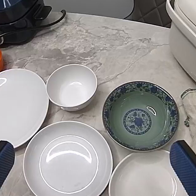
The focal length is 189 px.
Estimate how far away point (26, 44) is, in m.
0.55
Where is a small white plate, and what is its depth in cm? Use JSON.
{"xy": [148, 189], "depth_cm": 29.6}
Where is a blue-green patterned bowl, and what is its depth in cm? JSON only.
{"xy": [140, 116], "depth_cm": 37.4}
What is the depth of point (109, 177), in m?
0.32
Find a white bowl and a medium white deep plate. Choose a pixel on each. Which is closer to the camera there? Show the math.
White bowl: at (72, 90), depth ≈ 43.3 cm
Medium white deep plate: at (68, 164), depth ≈ 33.7 cm
Comparison: 33.7 < 43.3
Closer: medium white deep plate
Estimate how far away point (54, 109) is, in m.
0.41
